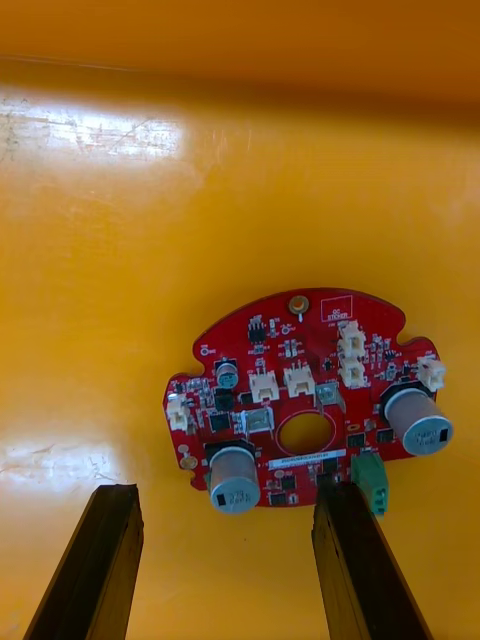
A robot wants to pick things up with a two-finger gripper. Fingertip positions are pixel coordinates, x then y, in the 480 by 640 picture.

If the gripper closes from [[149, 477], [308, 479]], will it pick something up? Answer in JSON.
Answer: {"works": true}

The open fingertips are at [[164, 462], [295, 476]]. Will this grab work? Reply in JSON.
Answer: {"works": true}

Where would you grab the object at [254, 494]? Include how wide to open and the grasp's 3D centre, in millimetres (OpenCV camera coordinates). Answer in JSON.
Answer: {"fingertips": [[175, 474], [285, 464]], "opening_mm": 38, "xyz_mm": [0, 55, 136]}

